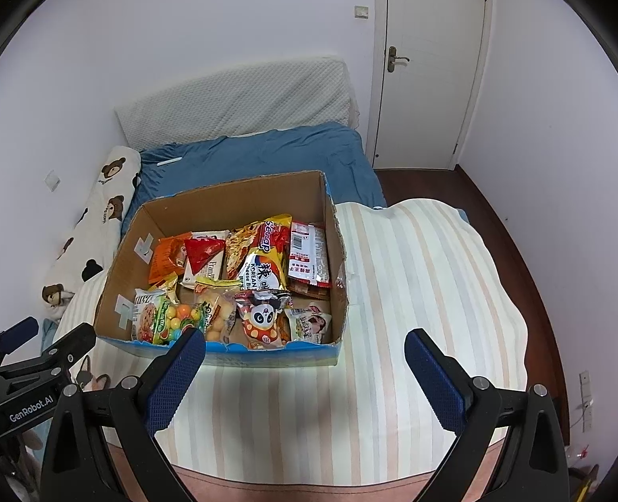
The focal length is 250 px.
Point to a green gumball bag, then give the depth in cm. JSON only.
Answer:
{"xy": [172, 316], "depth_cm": 31.4}

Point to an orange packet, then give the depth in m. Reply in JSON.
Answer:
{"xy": [169, 258], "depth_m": 0.398}

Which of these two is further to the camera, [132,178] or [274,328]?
[132,178]

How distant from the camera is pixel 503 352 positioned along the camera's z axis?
275 millimetres

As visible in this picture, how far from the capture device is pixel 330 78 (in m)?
1.321

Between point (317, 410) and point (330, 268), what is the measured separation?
0.216 meters

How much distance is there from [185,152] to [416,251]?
155.5 cm

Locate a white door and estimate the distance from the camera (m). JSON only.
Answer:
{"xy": [429, 78], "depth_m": 1.298}

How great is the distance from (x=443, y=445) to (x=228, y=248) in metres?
0.482

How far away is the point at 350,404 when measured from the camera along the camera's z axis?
0.277 meters

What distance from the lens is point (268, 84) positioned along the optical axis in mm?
1296

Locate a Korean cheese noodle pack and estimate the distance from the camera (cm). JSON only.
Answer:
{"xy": [261, 263], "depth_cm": 37.9}

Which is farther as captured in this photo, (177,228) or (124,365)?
(177,228)

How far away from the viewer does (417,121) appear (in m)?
1.629

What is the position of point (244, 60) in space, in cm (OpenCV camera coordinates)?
(-39.3, -118.7, 113.5)

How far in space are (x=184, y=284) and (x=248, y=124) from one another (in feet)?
4.855

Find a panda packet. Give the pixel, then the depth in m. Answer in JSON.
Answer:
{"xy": [261, 317], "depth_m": 0.323}

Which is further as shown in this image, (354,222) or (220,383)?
(354,222)

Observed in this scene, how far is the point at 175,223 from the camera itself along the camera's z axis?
447mm

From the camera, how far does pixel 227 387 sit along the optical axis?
30.4 centimetres

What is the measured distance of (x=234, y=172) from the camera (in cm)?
130.5

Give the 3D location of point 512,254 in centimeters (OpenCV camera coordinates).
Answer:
(151.8, 0.7, 134.4)

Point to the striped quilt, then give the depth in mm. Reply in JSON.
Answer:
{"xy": [416, 292], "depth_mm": 353}
